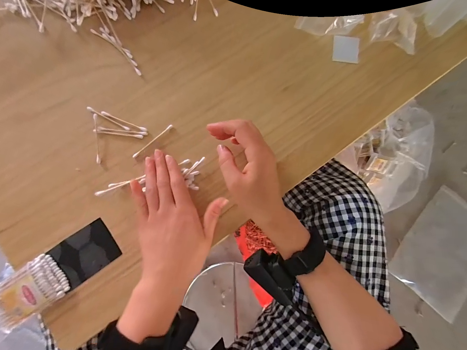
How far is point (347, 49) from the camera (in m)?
0.334
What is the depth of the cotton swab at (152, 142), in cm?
31.3
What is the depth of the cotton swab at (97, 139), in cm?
31.1
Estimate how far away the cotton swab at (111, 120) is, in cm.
31.6
